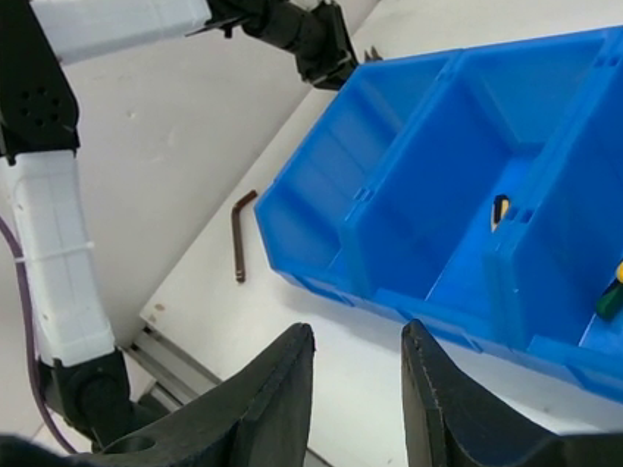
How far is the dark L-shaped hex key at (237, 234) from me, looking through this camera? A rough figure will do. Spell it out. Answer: eighty-two centimetres
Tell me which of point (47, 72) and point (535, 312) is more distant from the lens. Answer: point (47, 72)
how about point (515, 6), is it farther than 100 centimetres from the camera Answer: no
